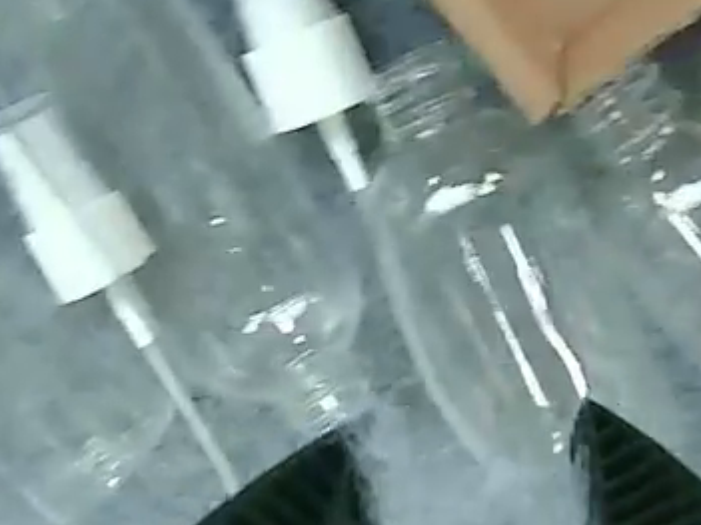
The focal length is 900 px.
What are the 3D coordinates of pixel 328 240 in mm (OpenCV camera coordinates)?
(-5, -5, 207)

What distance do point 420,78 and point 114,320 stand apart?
0.304 ft

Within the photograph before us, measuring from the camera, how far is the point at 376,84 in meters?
0.192

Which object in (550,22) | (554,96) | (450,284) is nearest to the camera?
(554,96)

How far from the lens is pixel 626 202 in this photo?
0.197 m

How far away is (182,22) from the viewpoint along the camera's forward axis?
19.3cm

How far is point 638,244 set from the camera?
0.200m

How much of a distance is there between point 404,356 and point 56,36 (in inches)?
4.05

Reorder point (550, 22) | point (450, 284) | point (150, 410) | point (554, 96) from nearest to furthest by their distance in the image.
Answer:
point (554, 96)
point (550, 22)
point (450, 284)
point (150, 410)

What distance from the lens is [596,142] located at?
0.193 m

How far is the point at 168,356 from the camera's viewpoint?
222 millimetres

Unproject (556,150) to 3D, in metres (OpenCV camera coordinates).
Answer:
(0.045, -0.024, 0.195)

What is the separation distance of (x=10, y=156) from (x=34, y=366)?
54 mm

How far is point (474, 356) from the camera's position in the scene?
214 mm

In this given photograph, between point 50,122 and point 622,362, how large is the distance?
14.0 cm

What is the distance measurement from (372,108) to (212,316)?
0.207ft

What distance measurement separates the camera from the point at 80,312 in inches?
8.68

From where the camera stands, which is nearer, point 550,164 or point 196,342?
point 550,164

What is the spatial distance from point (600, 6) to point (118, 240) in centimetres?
11.4

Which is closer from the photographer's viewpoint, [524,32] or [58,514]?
[524,32]

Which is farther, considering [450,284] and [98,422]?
[98,422]

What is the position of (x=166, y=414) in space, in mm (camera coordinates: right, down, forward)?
(-46, 38, 229)

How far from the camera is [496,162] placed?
7.75 inches
